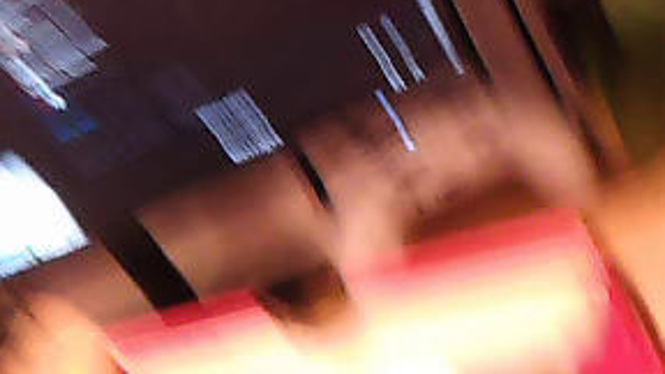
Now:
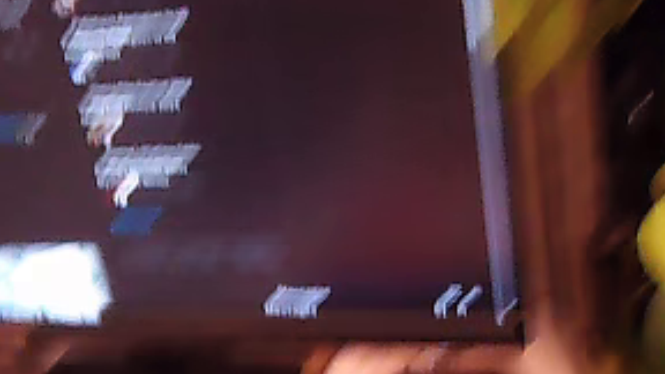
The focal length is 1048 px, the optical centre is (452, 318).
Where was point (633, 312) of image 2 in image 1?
[598, 26]
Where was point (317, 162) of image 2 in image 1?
out of view
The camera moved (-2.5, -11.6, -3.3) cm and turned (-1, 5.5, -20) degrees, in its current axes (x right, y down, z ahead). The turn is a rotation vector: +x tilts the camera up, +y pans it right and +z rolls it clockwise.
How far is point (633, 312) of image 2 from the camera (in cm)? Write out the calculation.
Same point in image 1: (598, 26)
Lens distortion: small
With the camera's turn undone = (598, 26) rotated by (1, -5.5, 20) degrees = (592, 60)
Shift in y = 60 − 312 = -252 px
Pixels from centre = 60 − 318 = -258 px
Depth = (focal length × move down − pixels from centre × move ahead) / shift = (1048 × (-11.6) − (-258) × (-3.3)) / (-252) = (-12156.8 − 851.4) / (-252) = -13008.2 / (-252) = 51.6 cm
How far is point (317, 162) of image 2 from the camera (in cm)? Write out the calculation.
Same point in image 1: out of view, so can't triangulate
Estimated depth ≈ 46.1 cm
